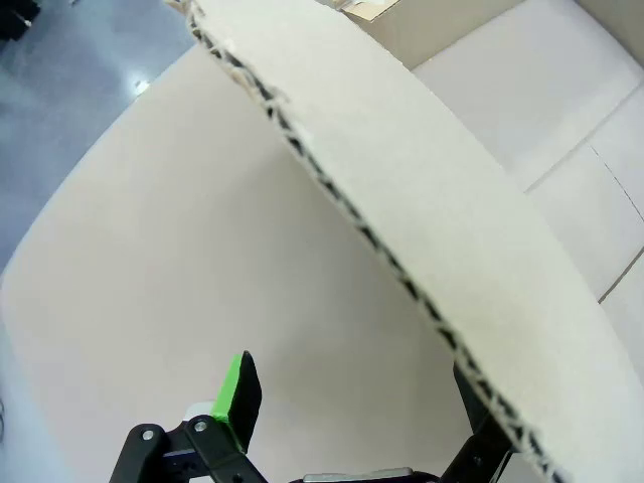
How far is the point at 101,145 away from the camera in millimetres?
322

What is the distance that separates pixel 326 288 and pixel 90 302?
23.0 cm

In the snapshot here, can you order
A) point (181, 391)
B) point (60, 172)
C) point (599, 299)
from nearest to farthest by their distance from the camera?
point (599, 299) → point (181, 391) → point (60, 172)

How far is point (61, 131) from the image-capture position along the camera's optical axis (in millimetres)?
1588

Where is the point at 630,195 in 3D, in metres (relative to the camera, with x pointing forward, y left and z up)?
(0.203, -0.240, 0.037)

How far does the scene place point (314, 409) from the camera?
0.790 feet

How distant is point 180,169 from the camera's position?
0.957ft

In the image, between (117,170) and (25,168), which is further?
(25,168)

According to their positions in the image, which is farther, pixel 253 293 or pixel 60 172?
pixel 60 172

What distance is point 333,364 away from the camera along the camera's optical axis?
0.795 feet

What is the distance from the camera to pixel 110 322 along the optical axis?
0.291m

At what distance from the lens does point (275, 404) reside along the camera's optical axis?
0.248 metres

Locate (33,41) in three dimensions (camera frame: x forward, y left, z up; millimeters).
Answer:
(1921, 2259, 1611)

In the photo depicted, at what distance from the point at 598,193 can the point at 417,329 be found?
171 mm

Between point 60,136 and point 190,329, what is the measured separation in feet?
6.426

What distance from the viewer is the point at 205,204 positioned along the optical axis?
0.281 meters

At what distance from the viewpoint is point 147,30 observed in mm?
1541

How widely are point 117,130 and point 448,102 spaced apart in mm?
308

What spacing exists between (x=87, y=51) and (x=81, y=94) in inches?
13.44

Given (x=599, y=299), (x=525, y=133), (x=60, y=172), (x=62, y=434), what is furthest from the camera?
(x=60, y=172)

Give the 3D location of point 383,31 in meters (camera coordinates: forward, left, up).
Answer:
(0.195, -0.041, 0.130)

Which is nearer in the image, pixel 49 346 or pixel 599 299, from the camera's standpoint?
pixel 599 299

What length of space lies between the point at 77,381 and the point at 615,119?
54.7cm
